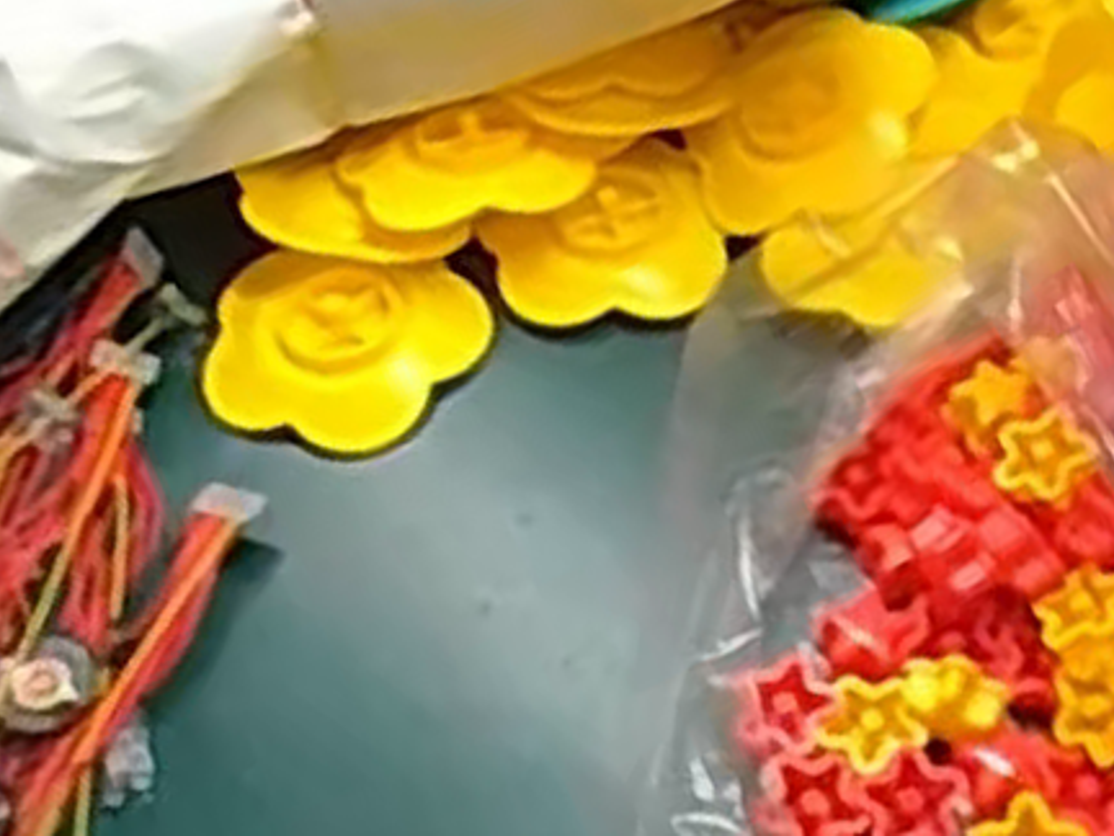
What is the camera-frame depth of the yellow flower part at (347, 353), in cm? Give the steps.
Edge pixels: (206, 353), (486, 353)
Actual size parallel to the image plane ≈ 8.1 cm
Apparent size = 486 - 206 = 280 px
Focal length ≈ 2020 px
Distance = focal length * actual size / apparent size = 2020 * 8.1 / 280 = 58.4 cm
